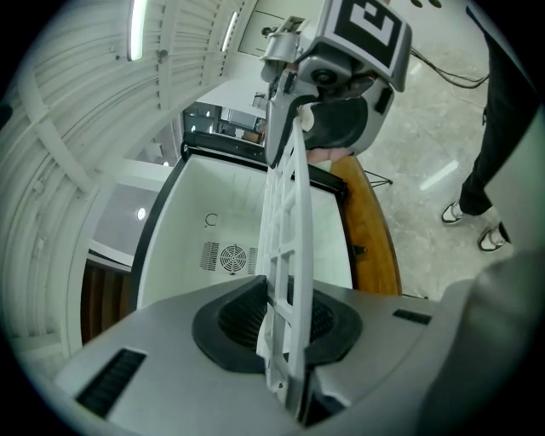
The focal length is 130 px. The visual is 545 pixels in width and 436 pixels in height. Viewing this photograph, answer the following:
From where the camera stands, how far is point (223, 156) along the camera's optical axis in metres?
0.28

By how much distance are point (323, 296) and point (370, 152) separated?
4.798 ft

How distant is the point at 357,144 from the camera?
0.09 metres

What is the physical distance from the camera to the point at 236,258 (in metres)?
0.40

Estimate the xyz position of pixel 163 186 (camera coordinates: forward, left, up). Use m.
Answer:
(0.202, 0.214, 0.057)

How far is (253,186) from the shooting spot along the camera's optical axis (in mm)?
359

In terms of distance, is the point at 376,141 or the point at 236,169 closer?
the point at 236,169

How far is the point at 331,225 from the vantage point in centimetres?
37.1

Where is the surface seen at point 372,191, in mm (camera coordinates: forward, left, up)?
(325, -296, 75)

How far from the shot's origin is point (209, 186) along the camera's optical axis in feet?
1.15

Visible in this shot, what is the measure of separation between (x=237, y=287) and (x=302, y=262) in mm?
50

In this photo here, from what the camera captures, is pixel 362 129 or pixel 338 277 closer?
pixel 362 129

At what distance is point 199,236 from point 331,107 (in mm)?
453

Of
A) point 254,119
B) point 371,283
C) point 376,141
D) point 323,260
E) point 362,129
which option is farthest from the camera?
point 254,119

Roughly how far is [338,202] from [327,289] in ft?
1.20

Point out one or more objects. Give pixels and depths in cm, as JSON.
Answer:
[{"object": "round vent", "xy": [232, 258], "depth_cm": 39.9}]

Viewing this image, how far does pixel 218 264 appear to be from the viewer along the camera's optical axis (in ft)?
1.24

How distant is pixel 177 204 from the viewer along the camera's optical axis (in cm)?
23.4
